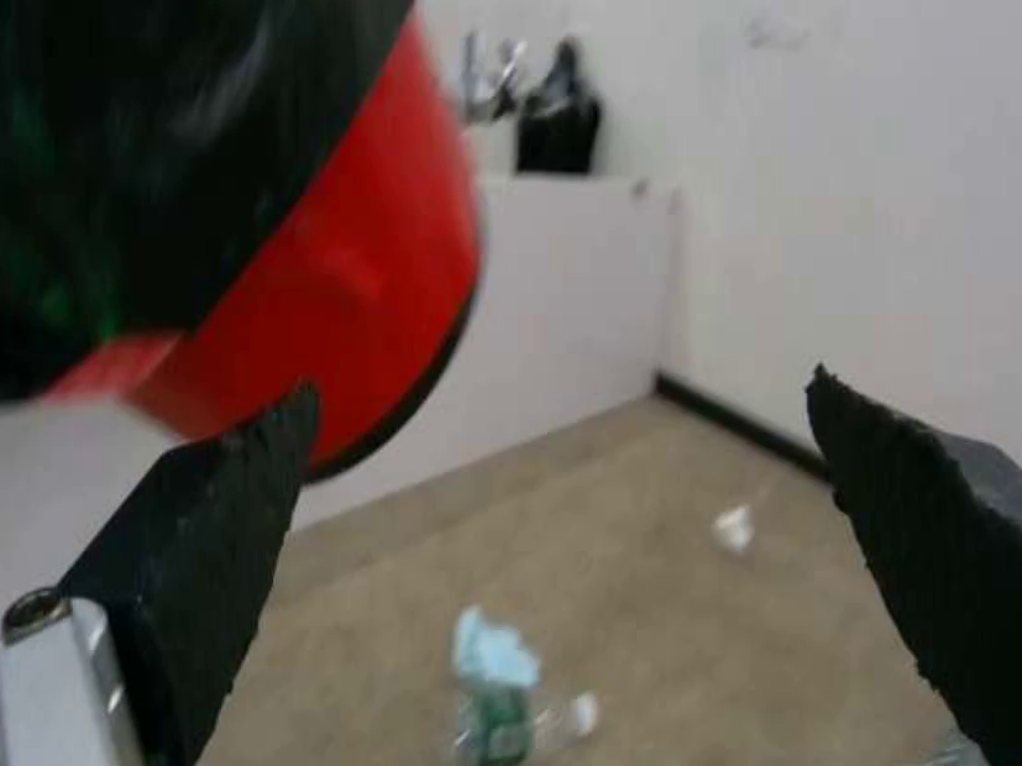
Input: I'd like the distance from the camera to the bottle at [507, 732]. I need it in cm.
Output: Maybe 61.9 cm.
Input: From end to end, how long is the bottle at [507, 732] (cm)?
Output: It comes to about 14.6 cm.
